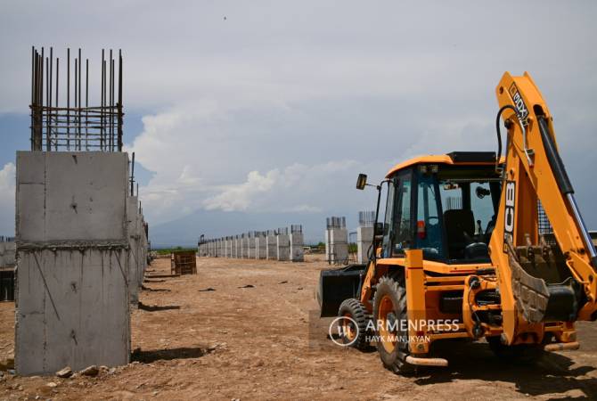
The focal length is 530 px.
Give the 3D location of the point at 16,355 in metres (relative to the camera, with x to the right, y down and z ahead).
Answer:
(-3.91, 2.16, 7.34)

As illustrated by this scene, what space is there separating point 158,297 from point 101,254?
423 inches

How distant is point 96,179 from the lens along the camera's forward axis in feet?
25.5

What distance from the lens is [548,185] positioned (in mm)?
5055

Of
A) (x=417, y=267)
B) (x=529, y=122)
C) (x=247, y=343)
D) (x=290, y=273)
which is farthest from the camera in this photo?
(x=290, y=273)

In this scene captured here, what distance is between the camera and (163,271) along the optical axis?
3669 centimetres

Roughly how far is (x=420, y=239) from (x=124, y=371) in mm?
4523

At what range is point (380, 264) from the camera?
7.78 meters

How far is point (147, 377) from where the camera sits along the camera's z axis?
7.14 meters

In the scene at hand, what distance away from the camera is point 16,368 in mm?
7352

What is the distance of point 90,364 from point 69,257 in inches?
61.4

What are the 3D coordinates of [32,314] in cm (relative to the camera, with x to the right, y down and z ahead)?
(-375, 160, 745)

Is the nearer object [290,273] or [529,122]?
[529,122]

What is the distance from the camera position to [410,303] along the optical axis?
6.33m

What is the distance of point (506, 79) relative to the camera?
229 inches

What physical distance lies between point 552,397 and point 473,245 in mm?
2006

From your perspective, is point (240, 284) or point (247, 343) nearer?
point (247, 343)

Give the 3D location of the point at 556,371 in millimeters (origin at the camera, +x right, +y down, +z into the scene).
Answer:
(3363, 2225, 6898)

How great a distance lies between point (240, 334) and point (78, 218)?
407 centimetres

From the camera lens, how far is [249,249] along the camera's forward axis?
185ft

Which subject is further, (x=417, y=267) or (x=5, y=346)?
(x=5, y=346)

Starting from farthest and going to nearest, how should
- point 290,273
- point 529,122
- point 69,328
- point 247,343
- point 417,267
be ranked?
1. point 290,273
2. point 247,343
3. point 69,328
4. point 417,267
5. point 529,122

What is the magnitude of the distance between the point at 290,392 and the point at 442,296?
221 cm
